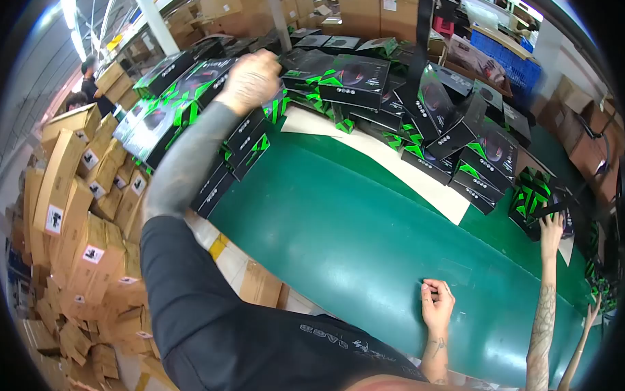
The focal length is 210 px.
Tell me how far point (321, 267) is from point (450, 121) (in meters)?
0.514

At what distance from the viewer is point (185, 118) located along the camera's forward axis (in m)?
0.338

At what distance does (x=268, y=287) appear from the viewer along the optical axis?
38.44 inches

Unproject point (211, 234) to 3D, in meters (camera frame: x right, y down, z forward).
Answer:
(-0.738, 0.281, 1.389)

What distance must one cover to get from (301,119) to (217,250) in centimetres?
102.0

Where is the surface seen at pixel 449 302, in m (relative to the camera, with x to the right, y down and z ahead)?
(0.287, 0.222, 0.329)

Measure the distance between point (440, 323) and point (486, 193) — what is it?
0.355 m

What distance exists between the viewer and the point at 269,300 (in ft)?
3.134

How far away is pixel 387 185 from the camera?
54.8cm

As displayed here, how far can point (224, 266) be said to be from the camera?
1187 mm

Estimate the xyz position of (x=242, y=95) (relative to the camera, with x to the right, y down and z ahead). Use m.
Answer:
(-0.126, -0.179, 0.331)

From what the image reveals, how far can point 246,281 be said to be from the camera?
3.217ft

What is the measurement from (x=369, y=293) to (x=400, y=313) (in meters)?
0.090

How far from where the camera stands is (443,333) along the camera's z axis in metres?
0.306

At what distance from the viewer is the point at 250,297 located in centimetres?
93.7

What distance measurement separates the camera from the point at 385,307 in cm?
41.1
